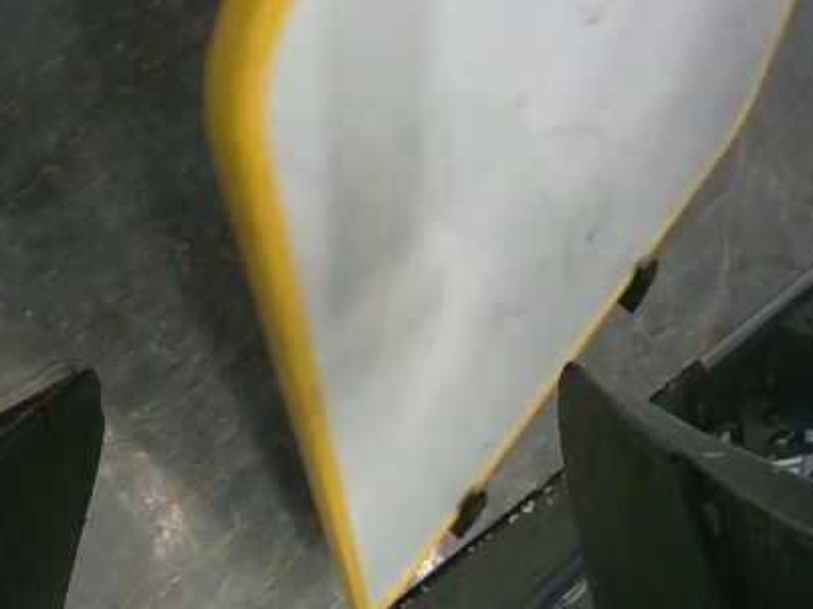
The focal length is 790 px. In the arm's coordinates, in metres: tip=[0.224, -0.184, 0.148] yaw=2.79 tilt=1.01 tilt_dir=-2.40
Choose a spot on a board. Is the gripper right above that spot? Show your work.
Board: pixel (499, 33)
Going straight down, the gripper lands at: (309, 388)
Error right in the picture ≈ 0.026 m
Error up in the picture ≈ 0.066 m
Picture right, in the arm's axes = (cos(yaw), sin(yaw)) = (cos(2.79), sin(2.79)) = (-0.939, 0.344)
Picture up, in the arm's axes = (-sin(yaw), cos(yaw)) = (-0.344, -0.939)
Move = error right × picture right + error up × picture up = 0.026 × (-0.939, 0.344) + 0.066 × (-0.344, -0.939) = (-0.047, -0.053) m
Goal = tip + move = (0.224, -0.184) + (-0.047, -0.053) = (0.177, -0.237) m
Length of the move = √((-0.047)² + (-0.053)²) = 0.071 m
Lined up (within 0.02 m)? 0.071 ≥ 0.02, so no
